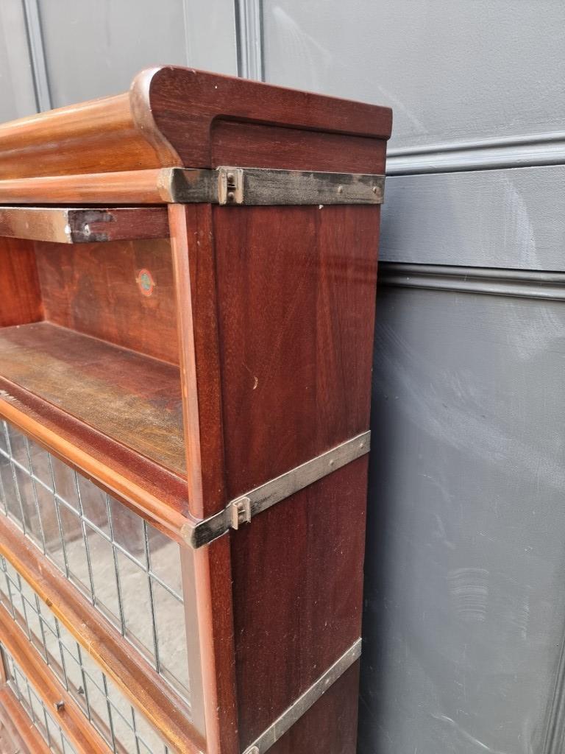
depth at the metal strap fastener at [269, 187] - 32.3 in
